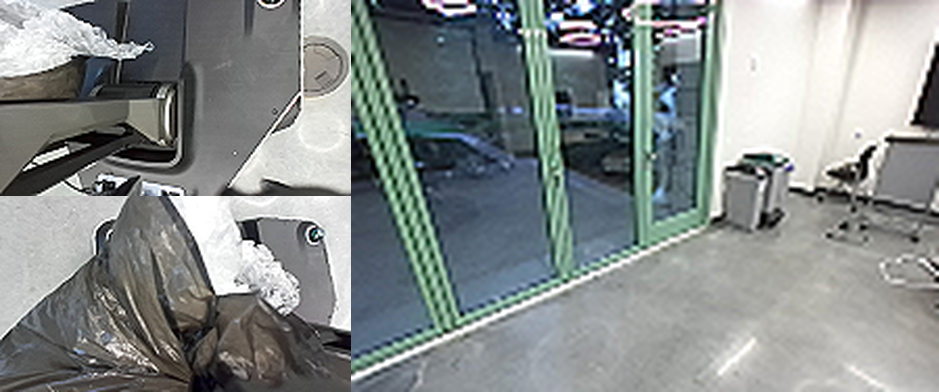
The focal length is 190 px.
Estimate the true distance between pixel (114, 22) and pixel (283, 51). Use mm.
401 millimeters.
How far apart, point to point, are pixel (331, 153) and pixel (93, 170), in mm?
697 millimeters.
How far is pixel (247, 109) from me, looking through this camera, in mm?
361 millimeters.
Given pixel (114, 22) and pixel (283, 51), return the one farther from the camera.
Pixel (114, 22).
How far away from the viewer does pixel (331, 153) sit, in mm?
580 millimeters.
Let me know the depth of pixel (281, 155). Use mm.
631 millimeters.
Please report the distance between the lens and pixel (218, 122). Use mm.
375 millimeters.
